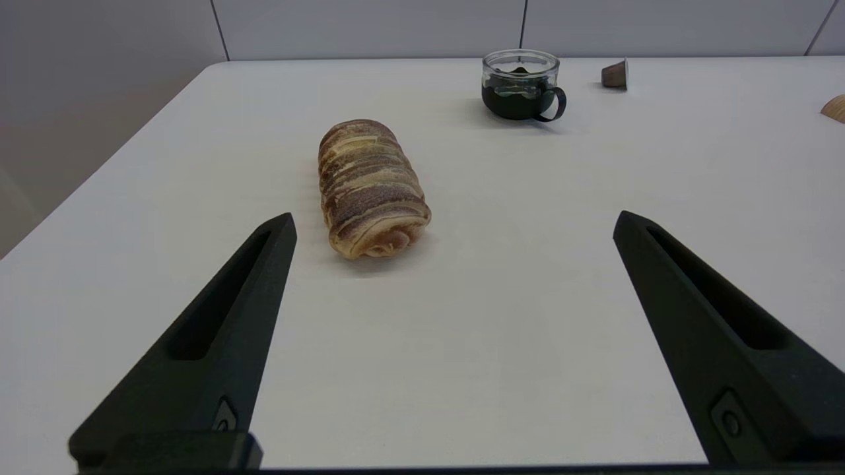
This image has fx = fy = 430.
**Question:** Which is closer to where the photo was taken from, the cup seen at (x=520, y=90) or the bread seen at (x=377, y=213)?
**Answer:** bread

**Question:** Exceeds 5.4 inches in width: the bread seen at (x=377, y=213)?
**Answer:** No

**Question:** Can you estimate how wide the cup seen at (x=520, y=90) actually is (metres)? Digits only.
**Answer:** 0.072

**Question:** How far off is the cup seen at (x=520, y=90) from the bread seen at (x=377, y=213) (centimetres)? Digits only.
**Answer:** 23.0

